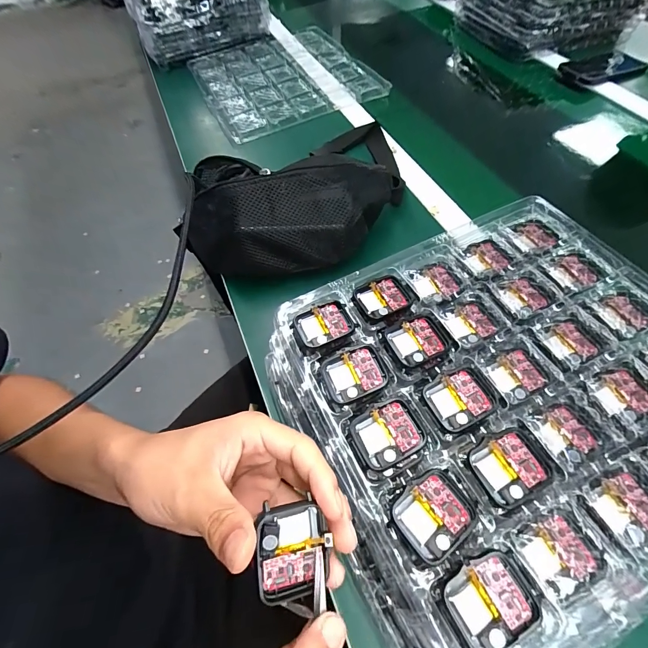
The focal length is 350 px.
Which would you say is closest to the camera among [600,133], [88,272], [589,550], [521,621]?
[521,621]

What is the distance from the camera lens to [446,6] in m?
0.876

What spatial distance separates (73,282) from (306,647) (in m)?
1.604

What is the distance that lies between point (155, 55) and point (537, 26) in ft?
2.565

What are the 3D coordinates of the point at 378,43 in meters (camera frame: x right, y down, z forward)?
(0.157, -0.803, 1.014)

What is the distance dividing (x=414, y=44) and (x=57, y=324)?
1570 mm

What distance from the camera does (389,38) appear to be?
3.282 feet

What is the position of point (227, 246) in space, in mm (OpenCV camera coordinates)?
(-114, -92, 420)

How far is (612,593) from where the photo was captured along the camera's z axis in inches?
7.53

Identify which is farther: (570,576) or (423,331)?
(423,331)

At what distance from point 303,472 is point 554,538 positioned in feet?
0.511

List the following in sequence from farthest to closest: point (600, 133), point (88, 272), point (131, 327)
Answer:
point (600, 133) → point (88, 272) → point (131, 327)

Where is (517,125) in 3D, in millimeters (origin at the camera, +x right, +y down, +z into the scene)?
(467, -479, 857)

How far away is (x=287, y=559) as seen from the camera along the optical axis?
0.177 metres

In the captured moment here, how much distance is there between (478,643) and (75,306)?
1608 mm

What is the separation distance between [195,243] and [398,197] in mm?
280

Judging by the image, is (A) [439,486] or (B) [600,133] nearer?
(A) [439,486]

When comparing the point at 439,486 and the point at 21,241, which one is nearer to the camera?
the point at 439,486

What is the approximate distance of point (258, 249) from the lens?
1.349ft

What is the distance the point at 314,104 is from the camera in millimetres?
650

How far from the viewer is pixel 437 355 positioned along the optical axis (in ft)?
0.867

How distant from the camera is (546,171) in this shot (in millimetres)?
956

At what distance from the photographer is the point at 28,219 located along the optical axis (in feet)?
5.150
